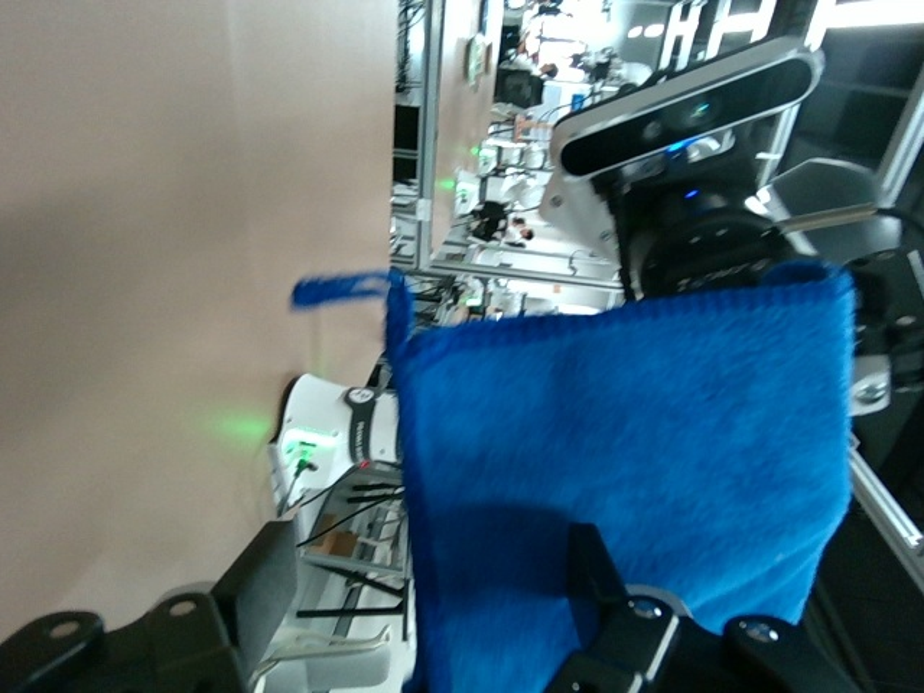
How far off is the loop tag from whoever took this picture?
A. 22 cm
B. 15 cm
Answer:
B.
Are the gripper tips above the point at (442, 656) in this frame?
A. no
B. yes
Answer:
B.
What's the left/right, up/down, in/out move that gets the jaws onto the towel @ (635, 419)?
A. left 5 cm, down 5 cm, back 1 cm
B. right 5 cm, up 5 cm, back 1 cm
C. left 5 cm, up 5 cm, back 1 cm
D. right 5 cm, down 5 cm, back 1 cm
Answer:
B.
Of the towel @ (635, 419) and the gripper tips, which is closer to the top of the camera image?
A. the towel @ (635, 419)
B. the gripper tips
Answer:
A.
